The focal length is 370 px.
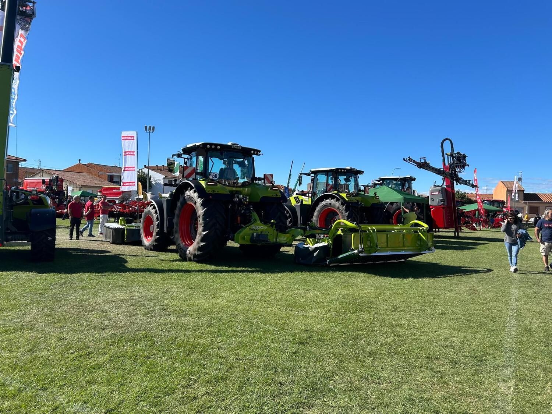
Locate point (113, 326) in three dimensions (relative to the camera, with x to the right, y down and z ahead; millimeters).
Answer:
(-1572, 1153, 3545)

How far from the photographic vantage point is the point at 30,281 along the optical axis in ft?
17.3

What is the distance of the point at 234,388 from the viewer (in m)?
2.45

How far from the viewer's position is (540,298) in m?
5.06

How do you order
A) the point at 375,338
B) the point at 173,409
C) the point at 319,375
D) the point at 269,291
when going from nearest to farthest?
the point at 173,409 → the point at 319,375 → the point at 375,338 → the point at 269,291

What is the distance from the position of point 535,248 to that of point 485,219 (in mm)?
13296

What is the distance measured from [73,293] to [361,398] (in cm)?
391

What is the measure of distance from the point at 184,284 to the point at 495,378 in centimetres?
398

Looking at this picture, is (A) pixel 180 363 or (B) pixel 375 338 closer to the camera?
(A) pixel 180 363

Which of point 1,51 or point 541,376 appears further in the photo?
point 1,51

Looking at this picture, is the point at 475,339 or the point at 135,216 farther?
the point at 135,216

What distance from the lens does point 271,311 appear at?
162 inches

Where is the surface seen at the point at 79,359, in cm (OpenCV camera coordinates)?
(-150, 117, 281)

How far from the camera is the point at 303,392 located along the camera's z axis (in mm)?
2438

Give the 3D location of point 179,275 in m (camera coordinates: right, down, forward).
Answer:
(-1.56, 1.12, 5.95)

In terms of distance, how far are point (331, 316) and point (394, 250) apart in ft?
10.3

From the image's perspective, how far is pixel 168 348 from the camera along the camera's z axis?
3051mm

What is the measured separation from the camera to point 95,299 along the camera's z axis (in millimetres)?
4461

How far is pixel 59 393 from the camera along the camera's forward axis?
7.68 ft

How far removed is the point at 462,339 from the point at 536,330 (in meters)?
0.93

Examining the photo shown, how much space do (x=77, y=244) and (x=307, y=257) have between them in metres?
6.88

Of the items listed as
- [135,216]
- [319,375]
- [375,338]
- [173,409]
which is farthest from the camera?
[135,216]

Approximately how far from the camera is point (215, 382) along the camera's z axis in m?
2.53
